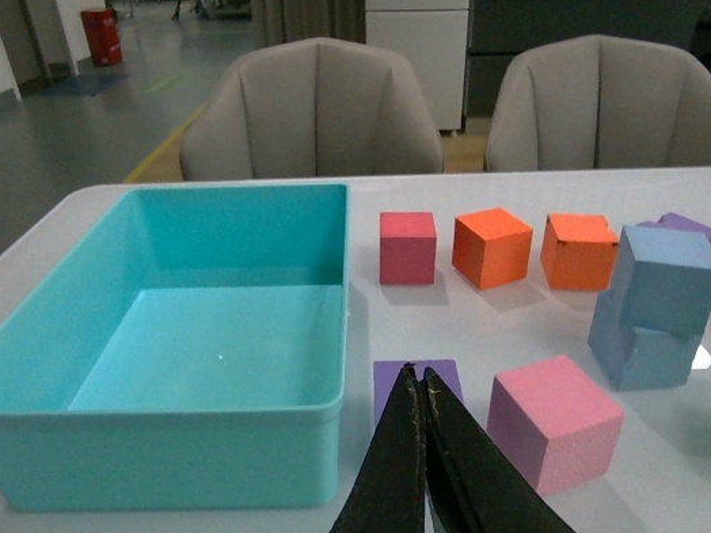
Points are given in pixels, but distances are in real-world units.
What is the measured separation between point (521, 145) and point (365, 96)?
304 millimetres

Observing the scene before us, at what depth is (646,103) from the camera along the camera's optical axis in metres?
1.00

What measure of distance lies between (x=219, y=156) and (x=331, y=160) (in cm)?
21.7

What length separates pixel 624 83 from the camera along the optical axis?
1.01 meters

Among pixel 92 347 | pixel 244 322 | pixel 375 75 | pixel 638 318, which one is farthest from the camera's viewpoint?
pixel 375 75

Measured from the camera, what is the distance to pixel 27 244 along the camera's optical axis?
0.70 m

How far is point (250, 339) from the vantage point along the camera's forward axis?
51.4 cm

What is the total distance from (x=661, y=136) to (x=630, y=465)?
0.82 metres

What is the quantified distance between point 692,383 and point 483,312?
0.613 feet

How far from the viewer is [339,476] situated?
38.2cm

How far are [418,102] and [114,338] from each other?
0.68 metres

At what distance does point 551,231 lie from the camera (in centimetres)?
56.8

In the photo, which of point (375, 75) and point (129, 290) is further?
point (375, 75)

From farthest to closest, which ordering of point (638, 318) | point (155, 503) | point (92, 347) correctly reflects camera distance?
point (92, 347), point (638, 318), point (155, 503)

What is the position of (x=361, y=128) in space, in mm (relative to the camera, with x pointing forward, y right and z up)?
(1023, 12, 263)

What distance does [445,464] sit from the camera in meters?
0.07

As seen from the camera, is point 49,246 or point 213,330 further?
point 49,246

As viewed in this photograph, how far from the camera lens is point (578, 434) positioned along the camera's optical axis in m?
0.34

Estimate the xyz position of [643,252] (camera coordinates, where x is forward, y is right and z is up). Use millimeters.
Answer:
(401, 214, 10)

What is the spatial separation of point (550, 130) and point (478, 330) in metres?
0.64

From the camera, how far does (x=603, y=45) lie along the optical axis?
1.03 meters

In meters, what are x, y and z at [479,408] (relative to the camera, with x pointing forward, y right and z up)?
(0.438, 0.100, -0.114)

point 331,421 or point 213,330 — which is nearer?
point 331,421
